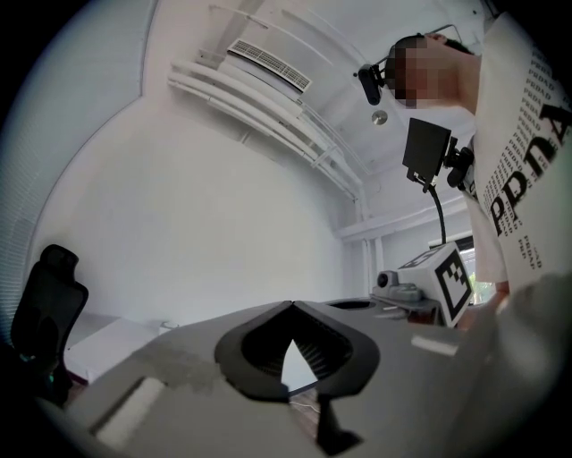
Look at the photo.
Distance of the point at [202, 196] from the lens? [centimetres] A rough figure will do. 103
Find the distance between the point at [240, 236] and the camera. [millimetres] 1148
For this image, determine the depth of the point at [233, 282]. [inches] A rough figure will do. 40
